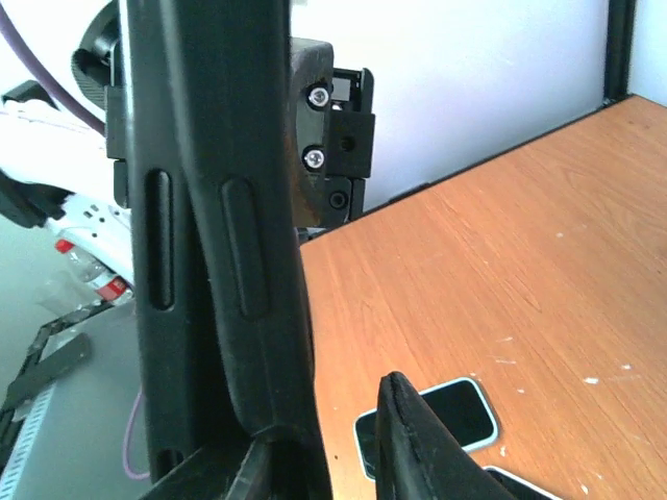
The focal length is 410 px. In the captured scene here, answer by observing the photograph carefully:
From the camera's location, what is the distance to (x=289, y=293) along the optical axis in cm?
6.2

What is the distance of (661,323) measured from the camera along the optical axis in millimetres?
441

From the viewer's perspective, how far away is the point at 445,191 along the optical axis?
2.400 feet

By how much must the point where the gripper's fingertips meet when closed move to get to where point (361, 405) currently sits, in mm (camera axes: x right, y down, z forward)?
(33, 164, 412)

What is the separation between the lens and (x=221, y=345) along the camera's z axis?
0.06 meters

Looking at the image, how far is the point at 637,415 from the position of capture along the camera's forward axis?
15.45 inches

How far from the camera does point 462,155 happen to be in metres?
0.83

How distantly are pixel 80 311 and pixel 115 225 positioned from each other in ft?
1.92

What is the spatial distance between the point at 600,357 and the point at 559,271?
5.08 inches

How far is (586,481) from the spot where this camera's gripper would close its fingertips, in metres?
0.41

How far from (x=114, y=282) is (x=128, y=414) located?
0.970 ft

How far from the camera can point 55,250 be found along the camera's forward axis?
83.9cm

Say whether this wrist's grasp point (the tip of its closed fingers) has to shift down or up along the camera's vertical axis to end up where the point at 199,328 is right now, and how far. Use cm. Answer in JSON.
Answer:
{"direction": "up", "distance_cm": 1.9}

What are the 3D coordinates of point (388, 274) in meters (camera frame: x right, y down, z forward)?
(0.087, 0.041, 0.644)

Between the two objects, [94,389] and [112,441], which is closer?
[112,441]

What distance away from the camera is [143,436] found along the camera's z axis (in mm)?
600

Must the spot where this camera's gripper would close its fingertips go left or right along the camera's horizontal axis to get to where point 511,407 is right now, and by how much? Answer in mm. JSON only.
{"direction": "right", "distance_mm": 192}

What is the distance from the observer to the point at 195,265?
6.6 centimetres

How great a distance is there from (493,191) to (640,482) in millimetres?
446

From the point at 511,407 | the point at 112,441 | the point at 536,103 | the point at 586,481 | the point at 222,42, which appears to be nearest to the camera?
the point at 222,42

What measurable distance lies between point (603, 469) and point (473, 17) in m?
0.66

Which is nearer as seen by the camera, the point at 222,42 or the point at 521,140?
the point at 222,42

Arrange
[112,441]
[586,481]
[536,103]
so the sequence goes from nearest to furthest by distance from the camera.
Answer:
[586,481], [112,441], [536,103]

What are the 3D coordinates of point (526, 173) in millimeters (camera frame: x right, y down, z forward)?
(327, -126, 685)

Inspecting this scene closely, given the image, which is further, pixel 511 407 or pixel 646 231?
pixel 646 231

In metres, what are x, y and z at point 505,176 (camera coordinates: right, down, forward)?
(0.297, -0.123, 0.698)
